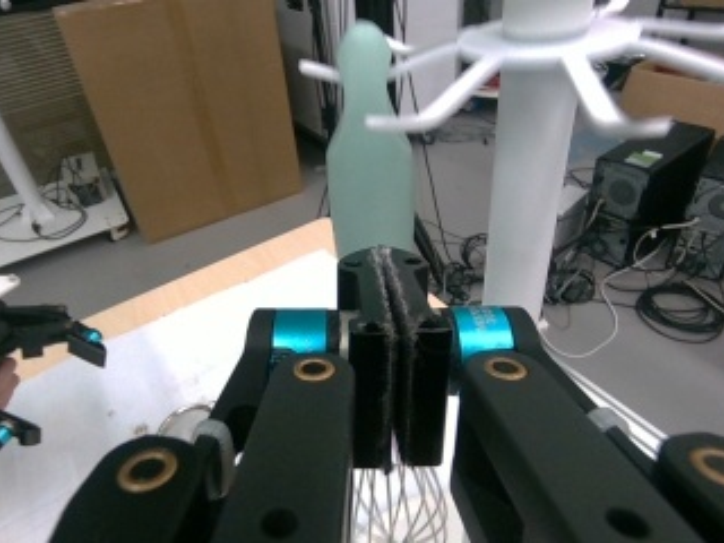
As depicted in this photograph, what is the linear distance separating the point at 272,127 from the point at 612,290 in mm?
1393

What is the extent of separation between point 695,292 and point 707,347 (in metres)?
0.211

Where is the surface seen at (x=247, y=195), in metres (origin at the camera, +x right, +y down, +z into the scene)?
(-0.500, -0.330, 2.114)

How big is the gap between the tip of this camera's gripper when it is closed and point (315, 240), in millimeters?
703

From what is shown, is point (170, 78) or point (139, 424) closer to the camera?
point (139, 424)

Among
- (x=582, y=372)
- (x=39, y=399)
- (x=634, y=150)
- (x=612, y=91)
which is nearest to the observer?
(x=39, y=399)

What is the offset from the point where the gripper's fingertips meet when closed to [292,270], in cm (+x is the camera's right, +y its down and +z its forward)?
(-10.6, -0.8, 62.5)

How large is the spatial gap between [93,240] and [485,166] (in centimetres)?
177.5

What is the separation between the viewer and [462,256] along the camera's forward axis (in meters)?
1.766

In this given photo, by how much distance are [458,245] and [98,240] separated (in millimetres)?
1486

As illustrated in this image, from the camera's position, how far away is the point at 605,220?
1635mm

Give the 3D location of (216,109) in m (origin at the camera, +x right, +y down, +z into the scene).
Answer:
(-0.564, -0.624, 1.855)

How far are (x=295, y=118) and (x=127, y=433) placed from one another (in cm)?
221.7

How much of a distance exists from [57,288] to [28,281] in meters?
0.163

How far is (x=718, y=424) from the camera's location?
1.212 metres

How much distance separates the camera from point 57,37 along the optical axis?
2.012 meters

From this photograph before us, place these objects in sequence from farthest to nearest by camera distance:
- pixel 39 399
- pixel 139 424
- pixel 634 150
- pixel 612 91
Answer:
pixel 612 91
pixel 634 150
pixel 39 399
pixel 139 424

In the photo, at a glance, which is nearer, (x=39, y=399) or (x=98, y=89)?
(x=39, y=399)

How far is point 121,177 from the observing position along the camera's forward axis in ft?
5.916

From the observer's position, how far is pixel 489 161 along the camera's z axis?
235.8 centimetres

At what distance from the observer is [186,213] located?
79.02 inches

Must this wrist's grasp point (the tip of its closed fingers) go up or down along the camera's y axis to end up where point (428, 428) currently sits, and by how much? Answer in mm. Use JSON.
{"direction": "down", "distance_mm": 20}

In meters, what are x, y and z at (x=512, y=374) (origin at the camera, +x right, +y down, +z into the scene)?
(0.022, 0.015, 0.073)

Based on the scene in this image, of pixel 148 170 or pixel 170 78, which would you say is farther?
pixel 148 170

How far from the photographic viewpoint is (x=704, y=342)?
4.611 feet

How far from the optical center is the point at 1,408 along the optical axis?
411mm

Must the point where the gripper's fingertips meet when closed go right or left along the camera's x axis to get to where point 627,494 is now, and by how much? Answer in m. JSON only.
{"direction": "right", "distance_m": 0.026}
